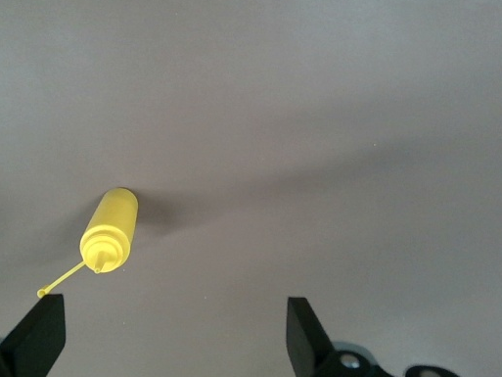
- So is the yellow squeeze bottle located at (107, 238) left of the fingers, or right of them?
- left
- how far is the yellow squeeze bottle located at (107, 238) in front of gripper along the direction its pointing
Roughly is fine.
- approximately 19 cm
